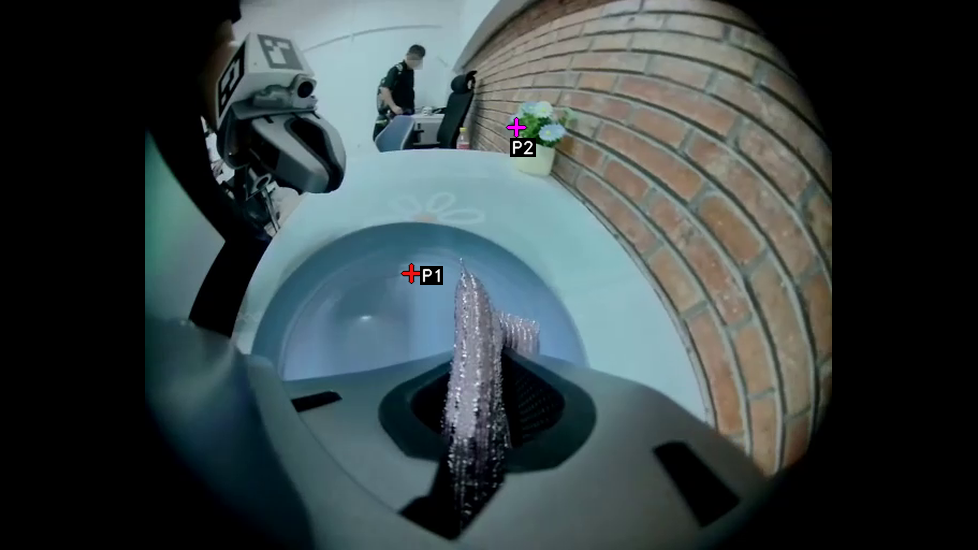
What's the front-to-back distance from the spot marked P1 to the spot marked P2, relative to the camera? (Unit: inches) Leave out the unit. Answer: 6.7
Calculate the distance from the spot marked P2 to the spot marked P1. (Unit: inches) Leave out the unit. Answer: 16.2
